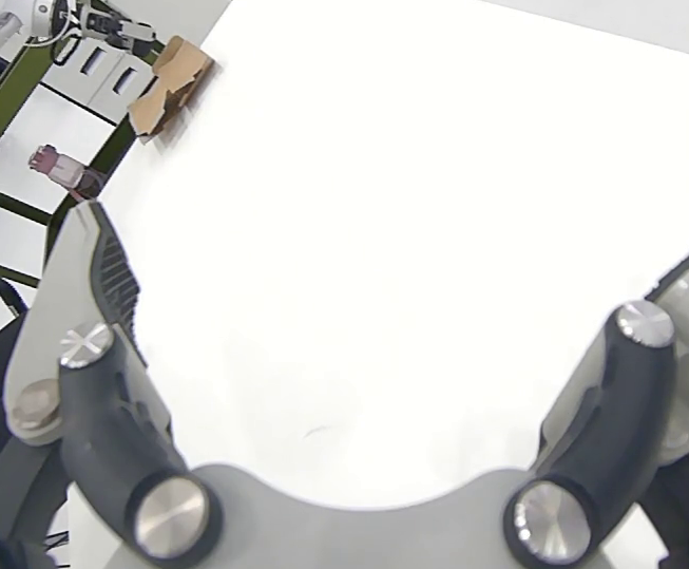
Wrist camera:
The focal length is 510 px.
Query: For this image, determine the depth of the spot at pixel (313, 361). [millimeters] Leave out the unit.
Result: 357
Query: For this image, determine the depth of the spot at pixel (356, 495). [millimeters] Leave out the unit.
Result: 300
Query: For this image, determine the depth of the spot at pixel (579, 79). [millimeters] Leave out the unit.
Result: 261
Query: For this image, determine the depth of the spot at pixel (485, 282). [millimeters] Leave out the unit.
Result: 275
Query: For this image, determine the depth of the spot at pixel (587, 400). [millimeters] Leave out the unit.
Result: 73
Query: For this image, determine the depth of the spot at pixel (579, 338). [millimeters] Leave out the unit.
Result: 231
